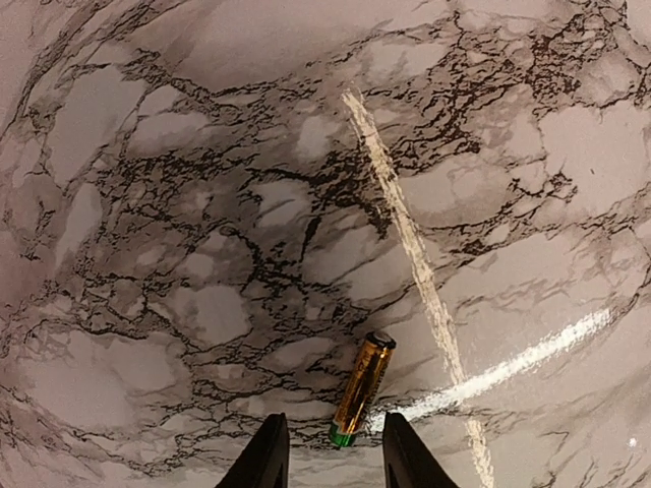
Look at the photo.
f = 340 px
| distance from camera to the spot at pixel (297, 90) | 10.5 centimetres |
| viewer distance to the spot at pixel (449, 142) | 10.4 centimetres |
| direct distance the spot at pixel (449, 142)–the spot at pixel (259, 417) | 11.9 centimetres |
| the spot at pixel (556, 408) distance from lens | 11.1 centimetres |
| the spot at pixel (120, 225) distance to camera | 11.4 centimetres |
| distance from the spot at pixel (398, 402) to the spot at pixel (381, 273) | 4.8 centimetres |
